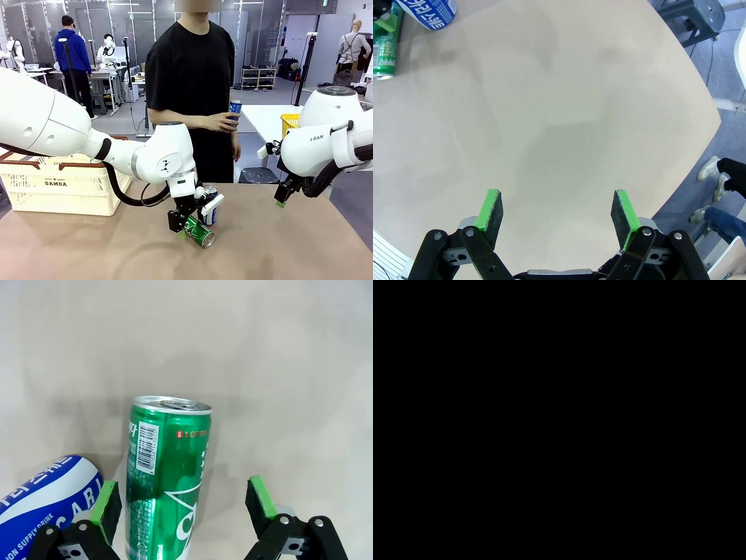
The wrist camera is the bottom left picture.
Quick sanity check: the green can at (166, 481) more than 7 centimeters out from the camera? Answer in JSON.
Answer:
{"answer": true}
Quick sanity check: pixel (100, 516) more than 5 centimeters out from the camera? Answer in JSON.
Answer:
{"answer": true}
Quick sanity check: pixel (333, 364) more than 8.9 centimeters out from the camera? Answer in JSON.
Answer:
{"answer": true}
Quick sanity check: pixel (121, 416) more than 6.9 centimeters out from the camera? Answer in JSON.
Answer:
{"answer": true}
Quick sanity check: pixel (222, 497) more than 40 centimeters out from the camera? Answer in JSON.
Answer:
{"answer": false}
Quick sanity check: pixel (47, 506) more than 8.5 centimeters out from the camera? Answer in JSON.
Answer:
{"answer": true}
Please verify whether the lens is less than 29 centimeters from pixel (49, 389). Answer in JSON.
Answer:
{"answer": true}
